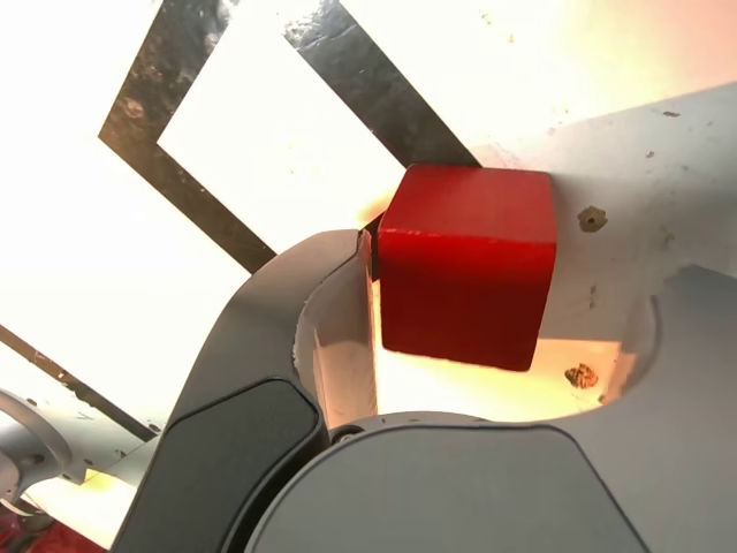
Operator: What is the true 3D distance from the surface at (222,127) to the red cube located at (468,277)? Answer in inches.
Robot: around 3.7 in
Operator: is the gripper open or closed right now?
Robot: it's open
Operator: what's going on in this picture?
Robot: a grey gripper is reaching around a red cube on a scuffed white surface marked with black tape lines.
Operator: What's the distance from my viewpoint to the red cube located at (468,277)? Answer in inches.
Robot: around 4.0 in
